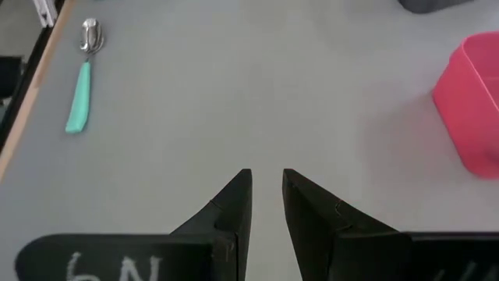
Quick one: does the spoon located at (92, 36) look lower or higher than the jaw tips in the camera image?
higher
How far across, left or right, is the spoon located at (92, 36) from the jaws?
24.4 cm to the left
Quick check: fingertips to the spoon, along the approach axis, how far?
approx. 30.7 cm
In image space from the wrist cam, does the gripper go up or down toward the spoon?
up
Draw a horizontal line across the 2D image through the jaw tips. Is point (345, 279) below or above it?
below
